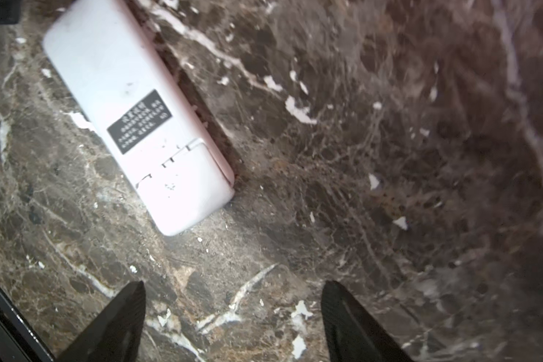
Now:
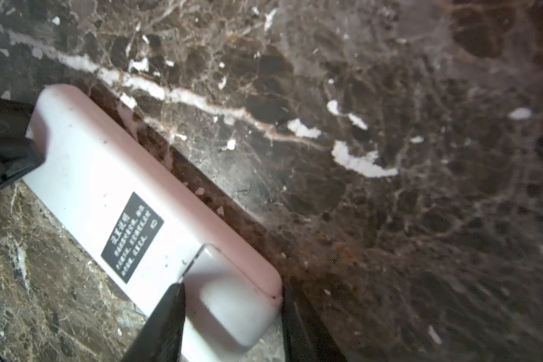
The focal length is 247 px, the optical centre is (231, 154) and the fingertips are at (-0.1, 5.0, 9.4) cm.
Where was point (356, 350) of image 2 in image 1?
[269, 224]
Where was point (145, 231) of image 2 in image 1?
[155, 119]
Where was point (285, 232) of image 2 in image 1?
[245, 146]
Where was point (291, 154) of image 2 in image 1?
[262, 97]
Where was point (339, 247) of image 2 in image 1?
[275, 160]
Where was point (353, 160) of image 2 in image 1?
[295, 110]
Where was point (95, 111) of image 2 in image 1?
[134, 21]
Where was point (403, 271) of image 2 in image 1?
[305, 179]
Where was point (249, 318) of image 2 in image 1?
[210, 196]
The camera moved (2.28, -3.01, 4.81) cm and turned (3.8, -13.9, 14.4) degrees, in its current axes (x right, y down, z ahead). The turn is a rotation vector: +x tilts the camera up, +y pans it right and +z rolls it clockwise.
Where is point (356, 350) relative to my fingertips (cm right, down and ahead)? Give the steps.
Same point in image 1: (269, 224)
Lens distortion: small
With the camera's turn undone = (269, 224) rotated by (-3.8, 13.9, -14.4) degrees = (356, 227)
Parallax in y = 227 - 350 = -123 px
Pixels from centre = 227 - 154 = 73 px
Depth = (focal length * move down - pixels from centre * move ahead) / parallax = (247 * (-3.01) - 73 * 4.81) / (-123) = (-743.47 - 351.13) / (-123) = -1094.6 / (-123) = 8.9 cm
Right of the camera ≈ 4.5 cm
Down from the camera ≈ 6.6 cm
Offset = (right, down, depth) - fingertips = (4.5, 6.6, 8.9) - (-0.1, 5.0, 9.4) = (4.6, 1.6, -0.5) cm
Between the fingers? maybe
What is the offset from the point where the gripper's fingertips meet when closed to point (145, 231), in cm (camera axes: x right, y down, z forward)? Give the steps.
Same point in image 1: (155, 119)
Lens distortion: small, but non-square pixels can throw off triangulation
Depth by eye ≈ 9.7 cm
Right of the camera ≈ -3.4 cm
Down from the camera ≈ 2.8 cm
Offset = (right, down, depth) - fingertips = (-3.4, 2.8, 9.7) - (-0.1, 5.0, 9.4) = (-3.3, -2.2, 0.3) cm
Between the fingers? no
